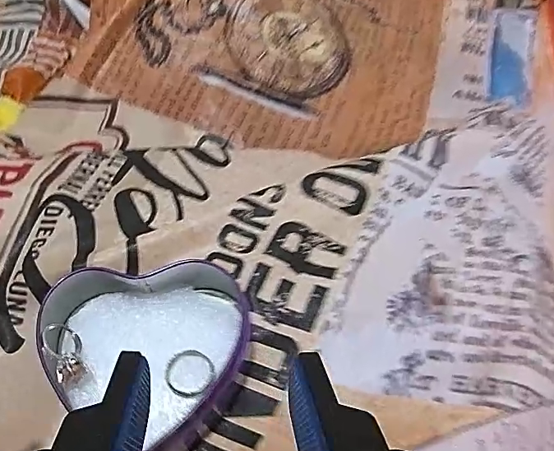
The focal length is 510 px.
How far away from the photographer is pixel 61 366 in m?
0.214

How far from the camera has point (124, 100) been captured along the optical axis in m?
0.462

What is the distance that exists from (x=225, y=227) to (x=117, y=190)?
0.087 meters

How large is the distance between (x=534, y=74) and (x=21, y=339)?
0.570 metres

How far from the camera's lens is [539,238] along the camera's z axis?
1.003 feet

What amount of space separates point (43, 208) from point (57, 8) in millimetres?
712

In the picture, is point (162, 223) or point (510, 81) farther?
point (510, 81)

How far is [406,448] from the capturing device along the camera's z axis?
0.631ft

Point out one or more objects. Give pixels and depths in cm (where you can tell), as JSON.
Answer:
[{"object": "purple heart-shaped tin", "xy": [229, 297], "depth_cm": 23.8}, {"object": "silver ring", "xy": [190, 373]}, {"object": "silver earring", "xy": [66, 355], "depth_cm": 21.9}, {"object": "bedspread", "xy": [476, 276], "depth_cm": 26.7}]

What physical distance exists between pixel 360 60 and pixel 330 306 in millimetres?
333

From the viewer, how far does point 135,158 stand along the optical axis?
1.177ft

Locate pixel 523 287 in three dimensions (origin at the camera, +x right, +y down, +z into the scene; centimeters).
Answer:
(13.5, 3.2, 25.3)

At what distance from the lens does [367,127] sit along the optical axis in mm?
468

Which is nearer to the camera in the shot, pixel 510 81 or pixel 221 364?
pixel 221 364

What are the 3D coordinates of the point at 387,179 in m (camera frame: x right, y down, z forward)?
(0.071, -0.029, 0.318)

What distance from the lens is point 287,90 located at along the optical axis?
1.565 feet

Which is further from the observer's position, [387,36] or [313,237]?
[387,36]

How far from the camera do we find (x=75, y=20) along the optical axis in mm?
818
